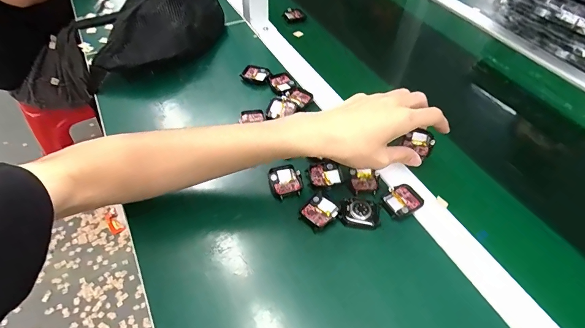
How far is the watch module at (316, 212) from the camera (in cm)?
39.5
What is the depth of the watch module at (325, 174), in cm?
42.6
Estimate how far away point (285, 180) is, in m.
0.417
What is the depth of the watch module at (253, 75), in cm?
56.4
